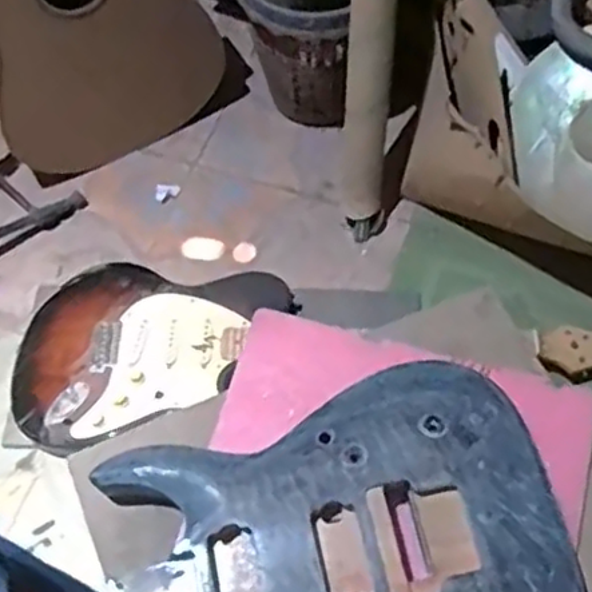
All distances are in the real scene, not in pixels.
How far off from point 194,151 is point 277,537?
3.055ft

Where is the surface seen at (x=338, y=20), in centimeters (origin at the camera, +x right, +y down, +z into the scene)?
(6.4, -40.2, 119.1)

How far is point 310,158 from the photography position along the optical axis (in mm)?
1409

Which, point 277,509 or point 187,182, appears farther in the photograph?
point 187,182

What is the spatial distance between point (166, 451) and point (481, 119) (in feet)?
2.331

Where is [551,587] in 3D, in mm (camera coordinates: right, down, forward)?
(201, 230, 598)

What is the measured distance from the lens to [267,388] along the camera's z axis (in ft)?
2.419

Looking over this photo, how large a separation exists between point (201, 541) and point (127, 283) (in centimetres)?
68.1

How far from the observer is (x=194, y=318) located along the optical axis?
3.880ft

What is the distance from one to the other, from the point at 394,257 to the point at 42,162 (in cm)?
61.9

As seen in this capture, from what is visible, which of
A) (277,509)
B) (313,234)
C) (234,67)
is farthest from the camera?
(234,67)

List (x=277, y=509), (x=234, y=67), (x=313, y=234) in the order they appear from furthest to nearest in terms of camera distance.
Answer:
1. (x=234, y=67)
2. (x=313, y=234)
3. (x=277, y=509)

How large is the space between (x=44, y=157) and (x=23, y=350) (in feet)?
1.138

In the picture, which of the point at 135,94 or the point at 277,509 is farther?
the point at 135,94

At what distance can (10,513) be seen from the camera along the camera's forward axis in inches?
43.43

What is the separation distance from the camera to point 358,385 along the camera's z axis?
0.692 m

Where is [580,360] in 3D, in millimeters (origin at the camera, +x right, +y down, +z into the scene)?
(415, 96, 1133)

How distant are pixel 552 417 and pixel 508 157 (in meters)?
0.546

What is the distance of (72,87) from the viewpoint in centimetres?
127.4

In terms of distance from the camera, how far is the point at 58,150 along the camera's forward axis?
1.349m

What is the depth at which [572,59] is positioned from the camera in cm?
110.6

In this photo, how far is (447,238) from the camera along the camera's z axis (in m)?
1.331
